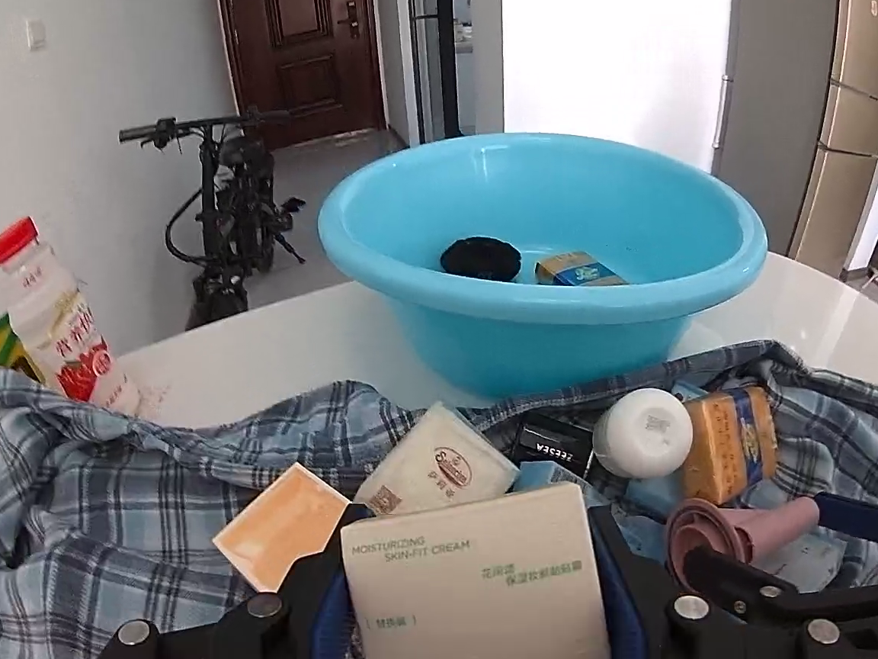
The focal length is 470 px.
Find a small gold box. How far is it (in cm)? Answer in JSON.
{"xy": [578, 271], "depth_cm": 38.6}
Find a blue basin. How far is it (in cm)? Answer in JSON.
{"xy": [543, 252], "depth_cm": 43.5}
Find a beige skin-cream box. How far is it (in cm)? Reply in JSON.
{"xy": [474, 592], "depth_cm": 8.7}
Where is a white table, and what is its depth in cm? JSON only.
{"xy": [821, 306], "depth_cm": 40.3}
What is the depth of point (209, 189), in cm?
100.4
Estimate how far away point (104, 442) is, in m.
0.231
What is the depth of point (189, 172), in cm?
172.5
